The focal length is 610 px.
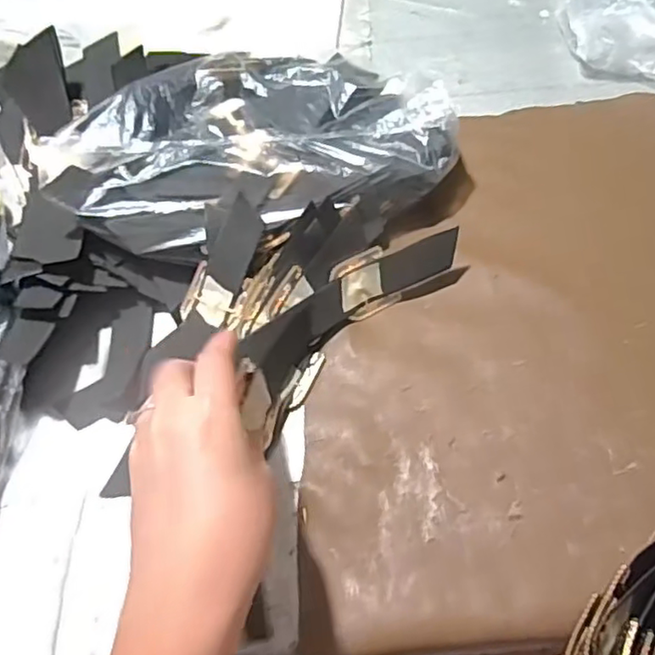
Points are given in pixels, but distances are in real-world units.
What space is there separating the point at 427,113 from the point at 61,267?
0.315 m

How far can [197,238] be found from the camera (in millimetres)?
504

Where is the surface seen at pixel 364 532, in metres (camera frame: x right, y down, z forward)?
(0.028, 0.129, 0.393)

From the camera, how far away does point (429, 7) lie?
69.6 cm

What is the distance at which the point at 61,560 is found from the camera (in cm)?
42.6

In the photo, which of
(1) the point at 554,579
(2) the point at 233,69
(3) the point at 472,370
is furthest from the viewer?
(2) the point at 233,69

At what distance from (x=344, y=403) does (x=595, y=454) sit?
0.176 meters

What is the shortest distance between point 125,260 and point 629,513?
16.46 inches

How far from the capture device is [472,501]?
15.36 inches

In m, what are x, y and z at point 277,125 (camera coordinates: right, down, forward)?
(-0.038, -0.175, 0.525)

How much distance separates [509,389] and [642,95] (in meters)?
0.362

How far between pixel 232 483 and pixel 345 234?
225 millimetres

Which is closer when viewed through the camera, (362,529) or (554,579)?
(554,579)

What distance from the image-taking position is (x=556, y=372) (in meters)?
0.425

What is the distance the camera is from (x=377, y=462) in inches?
16.31

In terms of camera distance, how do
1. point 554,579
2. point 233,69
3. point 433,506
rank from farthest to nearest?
point 233,69, point 433,506, point 554,579

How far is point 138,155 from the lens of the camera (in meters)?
0.496

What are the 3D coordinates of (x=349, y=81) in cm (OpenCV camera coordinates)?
(2.5, -22.8, 55.1)

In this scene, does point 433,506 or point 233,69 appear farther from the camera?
point 233,69

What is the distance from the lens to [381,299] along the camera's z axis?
18.84 inches

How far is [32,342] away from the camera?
48.5 centimetres

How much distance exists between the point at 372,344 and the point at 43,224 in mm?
276
